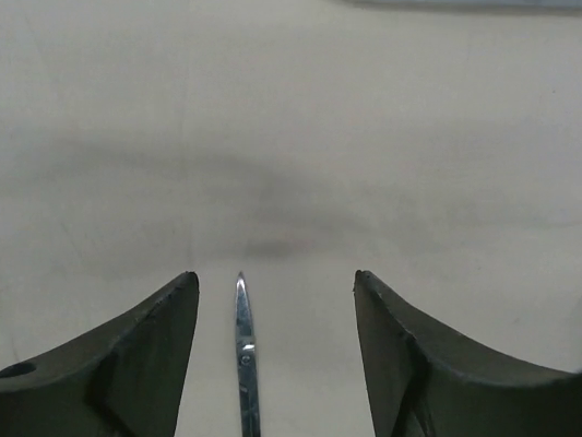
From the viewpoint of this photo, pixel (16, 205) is 207 millimeters away.
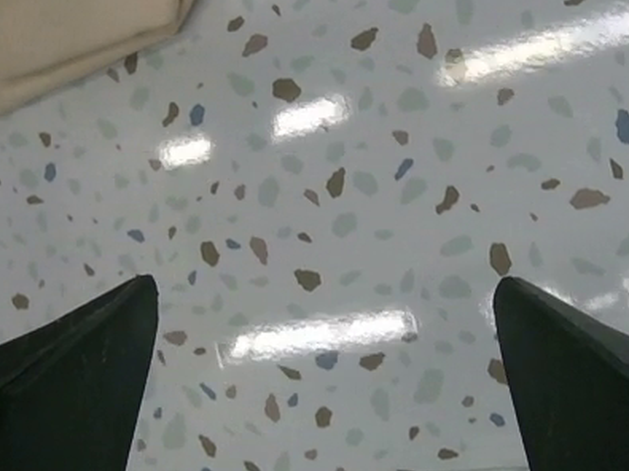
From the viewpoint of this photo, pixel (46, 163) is 502 millimeters away.
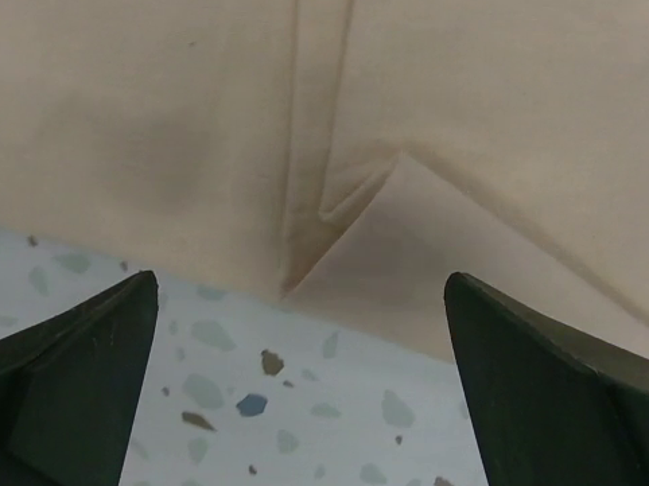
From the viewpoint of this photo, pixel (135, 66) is 194 millimeters away.
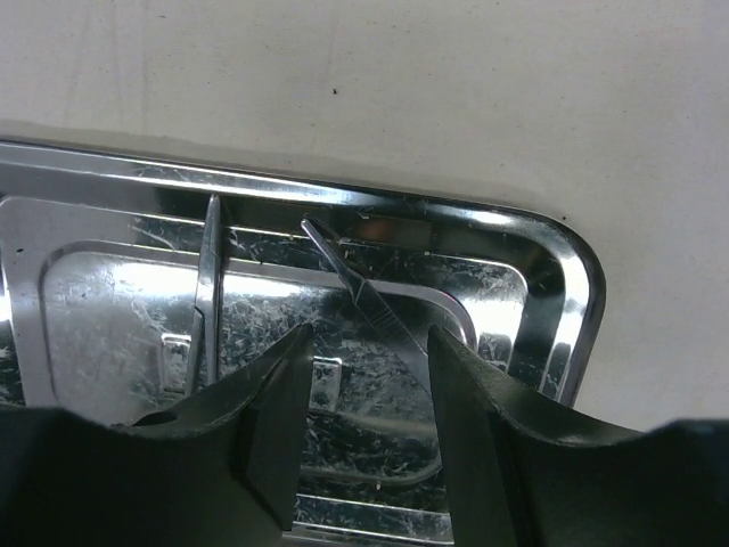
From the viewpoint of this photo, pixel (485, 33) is 135 millimeters away.
